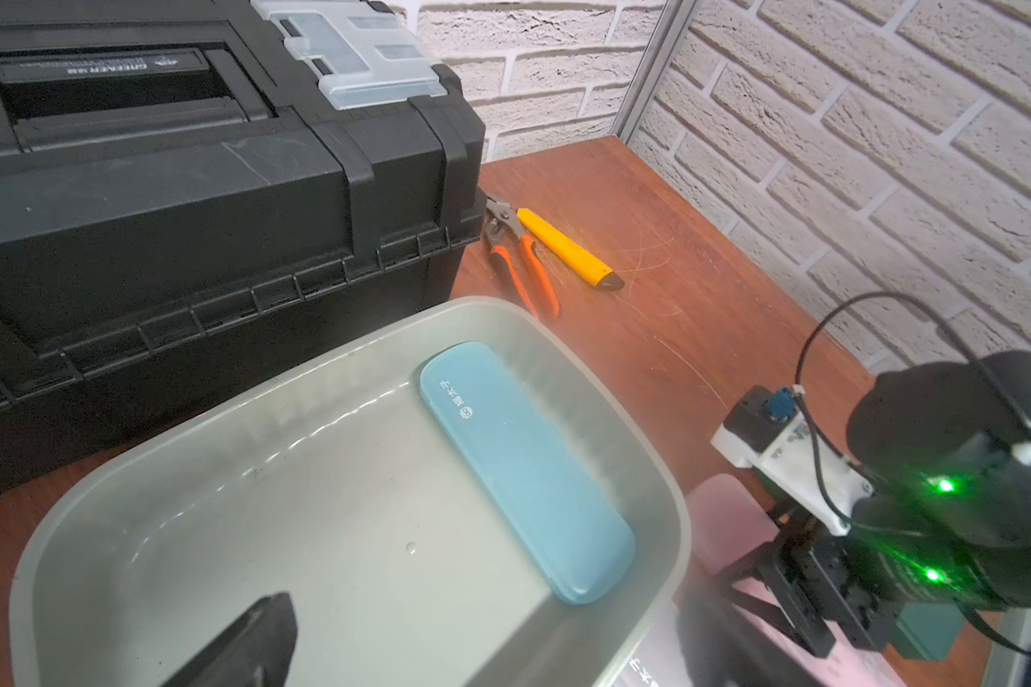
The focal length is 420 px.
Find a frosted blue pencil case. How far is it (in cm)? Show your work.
Location: (551, 500)
Opposite edges: (490, 495), (565, 444)
Span in the image = sqrt((565 - 490)^2 + (495 - 444)^2) = 91 px
True span: about 7.7 cm
Depth = focal length * true span / span in the image = 420 * 7.7 / 91 = 35.5 cm
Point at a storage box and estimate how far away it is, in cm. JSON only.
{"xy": [167, 226], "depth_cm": 20.2}
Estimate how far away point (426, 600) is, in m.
0.282
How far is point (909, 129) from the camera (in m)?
0.473
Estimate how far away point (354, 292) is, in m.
0.298
